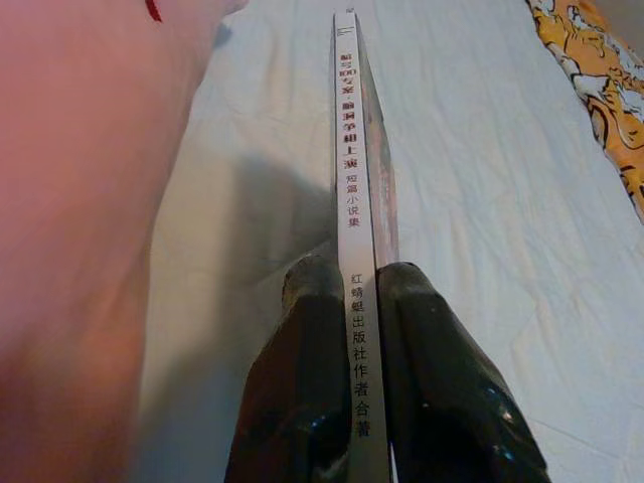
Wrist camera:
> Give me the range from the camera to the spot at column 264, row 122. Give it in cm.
27.6cm
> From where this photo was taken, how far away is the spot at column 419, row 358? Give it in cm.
6.4cm
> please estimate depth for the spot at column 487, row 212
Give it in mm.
377mm
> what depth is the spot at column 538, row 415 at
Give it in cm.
28.9cm
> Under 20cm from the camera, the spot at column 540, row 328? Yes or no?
no
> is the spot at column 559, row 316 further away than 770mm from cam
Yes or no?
no
